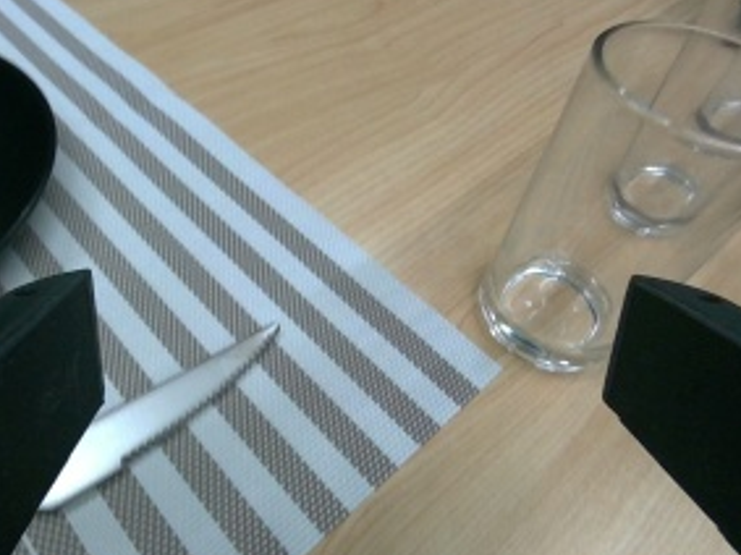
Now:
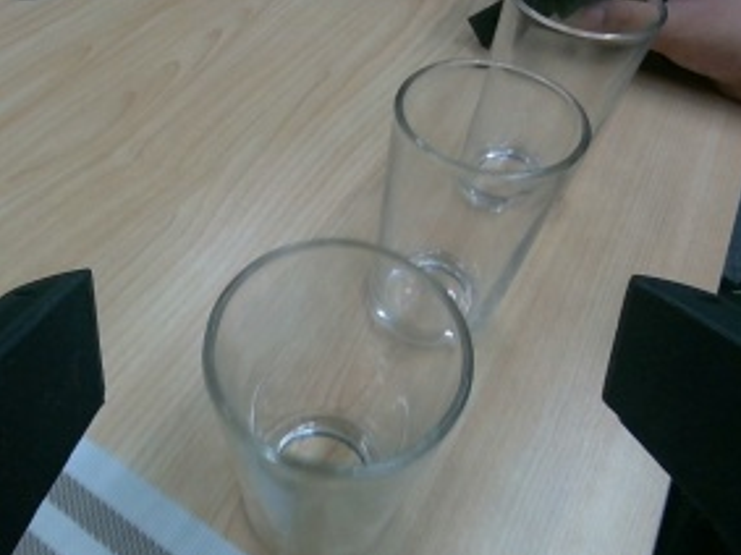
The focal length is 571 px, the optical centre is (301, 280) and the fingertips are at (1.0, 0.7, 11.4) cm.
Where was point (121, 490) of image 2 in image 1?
[366, 272]
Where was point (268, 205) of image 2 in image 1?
[502, 107]
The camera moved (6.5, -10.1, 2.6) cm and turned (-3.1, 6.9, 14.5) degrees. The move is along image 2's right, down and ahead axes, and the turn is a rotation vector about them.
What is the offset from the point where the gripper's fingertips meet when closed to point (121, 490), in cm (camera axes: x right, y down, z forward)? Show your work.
Same point in image 1: (366, 272)
Lens distortion: small
Without the rotation = (366, 272) rotated by (3.1, -6.9, -14.5) degrees = (290, 234)
Shift in y = 234 - 490 = -256 px
Pixels from centre = 234 - 280 = -46 px
Depth = (focal length * move down - pixels from centre * move ahead) / shift = (571 * (-10.1) - (-46) * 2.6) / (-256) = (-5767.1 - (-119.6)) / (-256) = -5647.5 / (-256) = 22.1 cm
Right of the camera = (x - centre x) * depth / focal length = (121 - 301) * 22.1 / 571 = -7.0 cm
Down from the camera = (y - centre y) * depth / focal length = (490 - 280) * 22.1 / 571 = 8.1 cm
From the fingertips = (right, down, depth) - fingertips = (-7.0, 8.1, 22.1) - (1.0, 0.7, 11.4) = (-8.0, 7.4, 10.7) cm
Between the fingers? no
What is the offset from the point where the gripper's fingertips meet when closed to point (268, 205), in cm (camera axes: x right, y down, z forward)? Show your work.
Same point in image 1: (502, 107)
Lens distortion: small
Without the rotation = (502, 107) rotated by (3.1, -6.9, -14.5) degrees = (379, 42)
Shift in y = 42 - 205 = -163 px
Pixels from centre = 42 - 280 = -238 px
Depth = (focal length * move down - pixels from centre * move ahead) / shift = (571 * (-10.1) - (-238) * 2.6) / (-163) = (-5767.1 - (-618.8)) / (-163) = -5148.3 / (-163) = 31.6 cm
Right of the camera = (x - centre x) * depth / focal length = (268 - 301) * 31.6 / 571 = -1.8 cm
Down from the camera = (y - centre y) * depth / focal length = (205 - 280) * 31.6 / 571 = -4.2 cm
From the fingertips = (right, down, depth) - fingertips = (-1.8, -4.2, 31.6) - (1.0, 0.7, 11.4) = (-2.8, -4.9, 20.2) cm
Between the fingers? no
